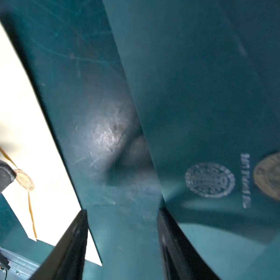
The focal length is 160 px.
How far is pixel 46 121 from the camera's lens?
8.9cm

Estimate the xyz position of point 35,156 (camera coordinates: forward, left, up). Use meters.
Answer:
(0.109, 0.079, -0.012)

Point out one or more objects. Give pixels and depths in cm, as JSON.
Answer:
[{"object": "silver stamp", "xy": [209, 178], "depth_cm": 8.0}]

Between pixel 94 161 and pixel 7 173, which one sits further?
pixel 7 173

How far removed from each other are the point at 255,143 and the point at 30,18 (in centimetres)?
10.5

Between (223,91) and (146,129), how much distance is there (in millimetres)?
33

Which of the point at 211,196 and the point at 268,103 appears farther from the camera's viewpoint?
the point at 211,196

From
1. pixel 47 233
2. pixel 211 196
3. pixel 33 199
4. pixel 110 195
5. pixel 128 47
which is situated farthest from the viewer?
pixel 47 233

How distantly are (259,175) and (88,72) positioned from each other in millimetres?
84

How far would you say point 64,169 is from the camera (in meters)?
0.107

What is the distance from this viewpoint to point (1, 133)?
10.6 centimetres

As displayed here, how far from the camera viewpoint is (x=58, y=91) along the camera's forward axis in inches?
2.98

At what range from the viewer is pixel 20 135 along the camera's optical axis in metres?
0.101

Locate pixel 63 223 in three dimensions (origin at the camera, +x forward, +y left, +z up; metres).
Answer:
(0.152, 0.077, -0.078)

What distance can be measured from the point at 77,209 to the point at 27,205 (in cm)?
7.2

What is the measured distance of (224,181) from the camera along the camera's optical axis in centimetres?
7.9

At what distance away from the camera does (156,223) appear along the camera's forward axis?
0.110m

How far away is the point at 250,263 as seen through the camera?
103mm
